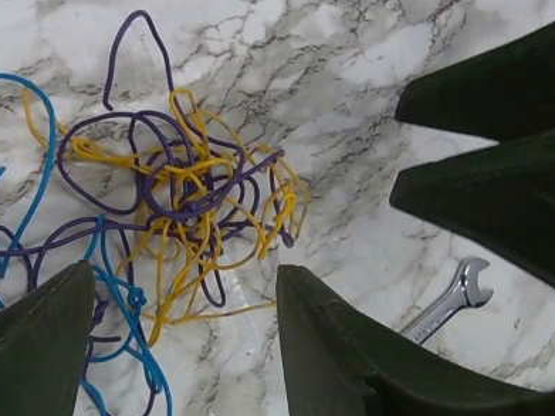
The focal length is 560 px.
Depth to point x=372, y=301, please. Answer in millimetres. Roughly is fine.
297 millimetres
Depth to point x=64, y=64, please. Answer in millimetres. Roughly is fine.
209 millimetres
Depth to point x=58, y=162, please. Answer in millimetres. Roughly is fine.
204 millimetres
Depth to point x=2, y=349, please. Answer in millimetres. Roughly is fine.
81 millimetres
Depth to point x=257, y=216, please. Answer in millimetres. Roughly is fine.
256 millimetres
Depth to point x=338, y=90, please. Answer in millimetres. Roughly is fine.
290 millimetres
